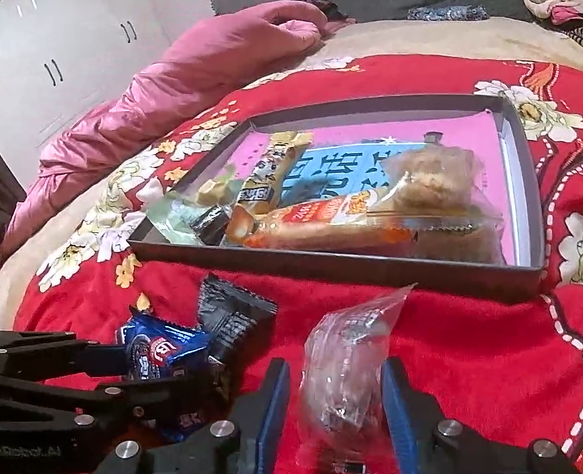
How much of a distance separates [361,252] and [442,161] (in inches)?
2.50

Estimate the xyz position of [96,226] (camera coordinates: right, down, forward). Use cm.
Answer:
(-29.5, -2.6, 42.4)

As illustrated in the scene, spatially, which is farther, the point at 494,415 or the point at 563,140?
the point at 563,140

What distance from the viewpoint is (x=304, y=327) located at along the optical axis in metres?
0.169

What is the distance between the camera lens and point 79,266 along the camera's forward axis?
337 mm

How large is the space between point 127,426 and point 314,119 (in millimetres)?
348

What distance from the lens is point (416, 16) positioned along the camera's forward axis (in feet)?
4.590

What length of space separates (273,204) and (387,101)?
17.8cm

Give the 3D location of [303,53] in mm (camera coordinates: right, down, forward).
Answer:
(20, -621, 965)

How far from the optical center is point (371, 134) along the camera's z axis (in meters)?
0.310

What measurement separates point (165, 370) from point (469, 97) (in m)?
0.332

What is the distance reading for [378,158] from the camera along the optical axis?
0.269 meters

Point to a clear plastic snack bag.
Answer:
(345, 378)

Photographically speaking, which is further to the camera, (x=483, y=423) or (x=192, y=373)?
(x=192, y=373)

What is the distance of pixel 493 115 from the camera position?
25.1cm

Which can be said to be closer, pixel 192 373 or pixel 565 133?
pixel 192 373

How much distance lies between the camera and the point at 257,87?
635mm

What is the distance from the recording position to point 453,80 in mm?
388

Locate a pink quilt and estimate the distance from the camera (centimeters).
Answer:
(193,72), 74.2 centimeters
